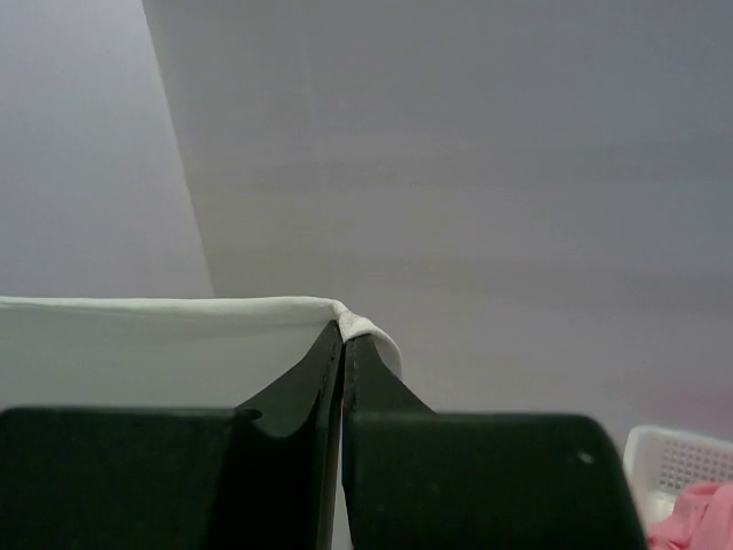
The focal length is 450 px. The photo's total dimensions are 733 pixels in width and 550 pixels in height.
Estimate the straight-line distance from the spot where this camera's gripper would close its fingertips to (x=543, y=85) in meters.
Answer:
0.62

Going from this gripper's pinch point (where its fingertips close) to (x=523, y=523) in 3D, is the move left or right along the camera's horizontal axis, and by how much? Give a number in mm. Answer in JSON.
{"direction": "right", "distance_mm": 17}

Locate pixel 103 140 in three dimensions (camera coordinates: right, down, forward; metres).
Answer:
(-0.516, -0.278, 0.871)

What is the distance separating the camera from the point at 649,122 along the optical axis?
585 millimetres

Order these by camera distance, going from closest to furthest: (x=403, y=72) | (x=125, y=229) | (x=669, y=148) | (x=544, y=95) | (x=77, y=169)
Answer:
(x=669, y=148) → (x=544, y=95) → (x=403, y=72) → (x=77, y=169) → (x=125, y=229)

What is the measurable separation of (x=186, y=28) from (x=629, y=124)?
825mm

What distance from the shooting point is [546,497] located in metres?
0.03

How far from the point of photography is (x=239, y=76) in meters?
0.87

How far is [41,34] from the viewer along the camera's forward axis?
0.77m

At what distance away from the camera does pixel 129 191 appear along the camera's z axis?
3.037 ft

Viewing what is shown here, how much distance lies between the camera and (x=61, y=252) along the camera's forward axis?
2.696ft

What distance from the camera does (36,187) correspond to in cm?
77.8

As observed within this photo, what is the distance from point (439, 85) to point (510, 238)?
26.8cm

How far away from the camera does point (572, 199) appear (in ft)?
2.19

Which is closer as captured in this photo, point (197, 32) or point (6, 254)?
point (6, 254)

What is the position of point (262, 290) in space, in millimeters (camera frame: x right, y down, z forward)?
(-244, 20, 1055)

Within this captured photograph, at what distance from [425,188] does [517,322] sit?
282mm

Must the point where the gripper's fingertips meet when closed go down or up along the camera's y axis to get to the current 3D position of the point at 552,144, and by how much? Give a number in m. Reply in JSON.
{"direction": "up", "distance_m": 0.216}

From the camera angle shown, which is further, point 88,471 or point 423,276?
point 423,276

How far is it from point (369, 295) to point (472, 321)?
213 millimetres

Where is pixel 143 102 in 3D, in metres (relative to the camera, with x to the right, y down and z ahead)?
(-0.469, -0.377, 0.933)

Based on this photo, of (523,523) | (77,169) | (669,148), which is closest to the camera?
(523,523)

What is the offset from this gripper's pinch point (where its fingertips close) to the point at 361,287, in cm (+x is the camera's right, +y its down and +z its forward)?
(-0.5, -0.6, 76.4)

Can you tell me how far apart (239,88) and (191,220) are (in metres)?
0.34

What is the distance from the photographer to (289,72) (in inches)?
32.09

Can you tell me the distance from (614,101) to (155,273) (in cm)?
92.4

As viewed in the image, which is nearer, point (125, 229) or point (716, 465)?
point (716, 465)
